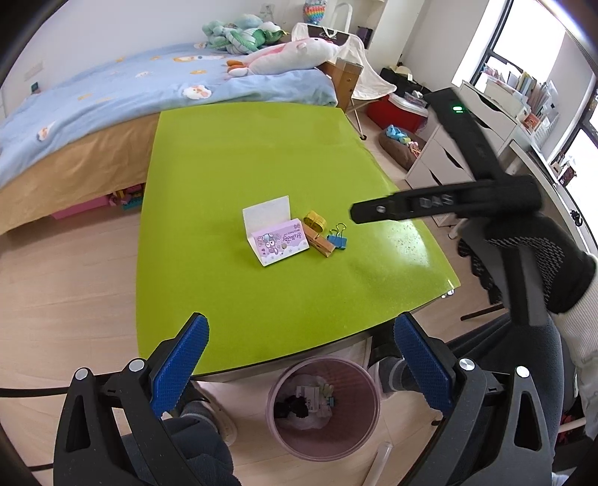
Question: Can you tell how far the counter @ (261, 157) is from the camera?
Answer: In camera coordinates, the counter @ (261, 157) has a depth of 37.6 cm.

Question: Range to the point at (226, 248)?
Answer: The image puts the point at (226, 248) at a depth of 26.5 cm.

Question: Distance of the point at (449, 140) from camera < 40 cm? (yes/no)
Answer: No.

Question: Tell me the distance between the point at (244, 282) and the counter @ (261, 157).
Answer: Taking depth into account, the point at (244, 282) and the counter @ (261, 157) are 23.9 cm apart.

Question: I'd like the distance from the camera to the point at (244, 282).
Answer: From the viewpoint of this photo, the point at (244, 282) is 24.8 cm away.

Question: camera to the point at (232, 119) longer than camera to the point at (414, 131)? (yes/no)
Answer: No.

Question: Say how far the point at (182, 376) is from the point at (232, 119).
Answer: The distance from the point at (182, 376) to the point at (232, 119) is 51.3 cm.

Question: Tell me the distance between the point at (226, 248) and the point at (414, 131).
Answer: As the crow flies, the point at (226, 248) to the point at (414, 131) is 184.9 cm.

